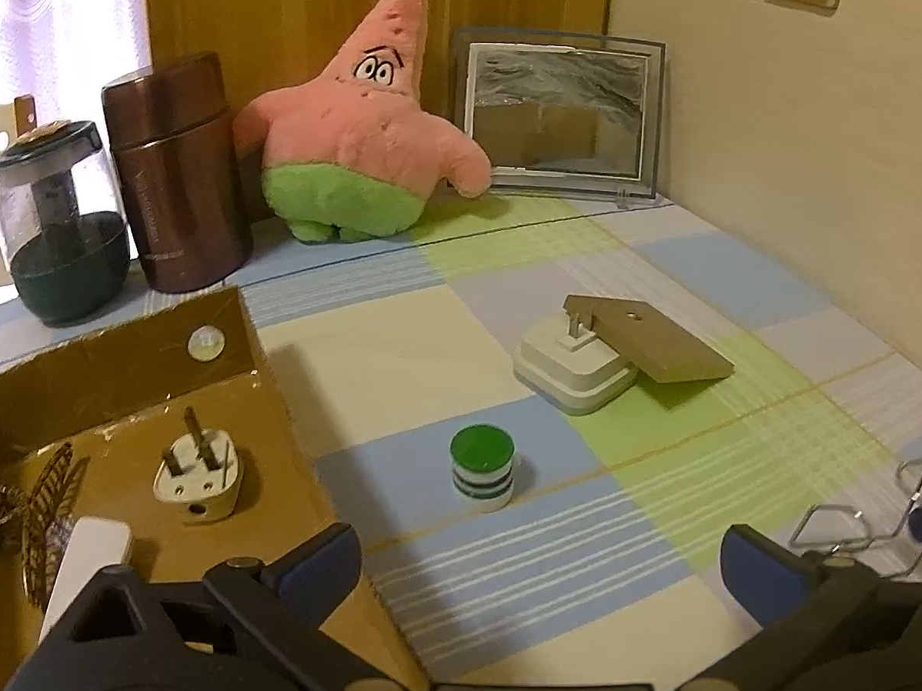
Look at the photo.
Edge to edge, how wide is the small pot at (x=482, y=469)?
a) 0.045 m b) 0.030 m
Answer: b) 0.030 m
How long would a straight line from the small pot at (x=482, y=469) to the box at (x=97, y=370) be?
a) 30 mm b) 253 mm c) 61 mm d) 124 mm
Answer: b) 253 mm
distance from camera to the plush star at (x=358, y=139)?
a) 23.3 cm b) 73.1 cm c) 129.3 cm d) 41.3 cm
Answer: d) 41.3 cm
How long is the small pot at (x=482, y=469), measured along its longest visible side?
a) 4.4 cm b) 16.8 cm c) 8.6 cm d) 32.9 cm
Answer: a) 4.4 cm
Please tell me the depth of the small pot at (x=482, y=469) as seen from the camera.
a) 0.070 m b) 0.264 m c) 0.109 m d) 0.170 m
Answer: b) 0.264 m
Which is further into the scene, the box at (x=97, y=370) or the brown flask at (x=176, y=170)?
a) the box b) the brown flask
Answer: b) the brown flask
